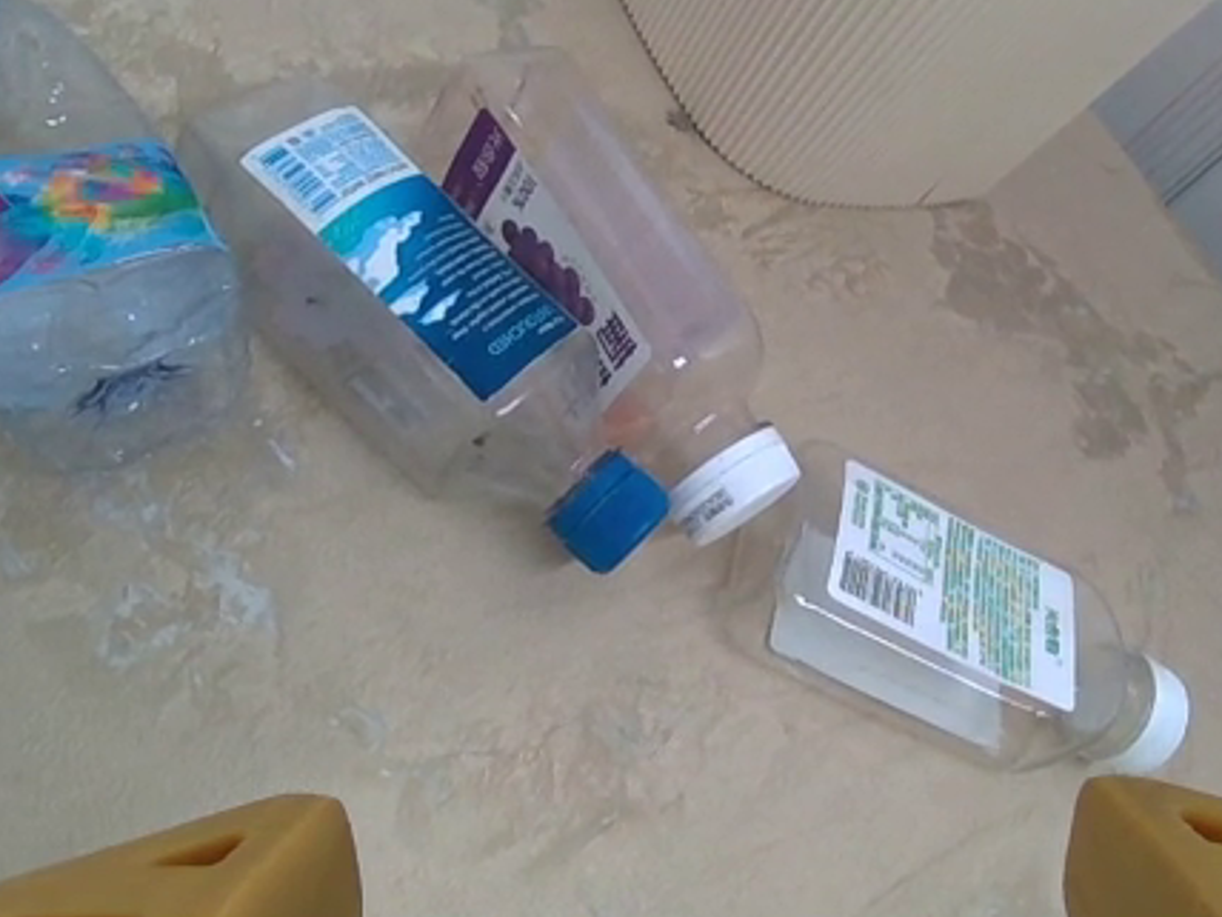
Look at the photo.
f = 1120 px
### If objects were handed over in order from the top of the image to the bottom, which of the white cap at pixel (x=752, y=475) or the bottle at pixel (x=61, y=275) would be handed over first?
the bottle

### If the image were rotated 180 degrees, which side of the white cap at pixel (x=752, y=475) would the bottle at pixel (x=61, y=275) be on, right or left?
right

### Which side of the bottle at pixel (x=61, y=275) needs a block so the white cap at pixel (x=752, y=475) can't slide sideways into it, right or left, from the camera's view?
right

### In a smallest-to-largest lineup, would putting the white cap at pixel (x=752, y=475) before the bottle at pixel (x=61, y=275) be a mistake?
no

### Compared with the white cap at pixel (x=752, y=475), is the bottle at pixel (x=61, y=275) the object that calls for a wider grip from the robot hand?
yes

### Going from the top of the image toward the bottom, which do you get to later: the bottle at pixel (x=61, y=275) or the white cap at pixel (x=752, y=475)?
the white cap

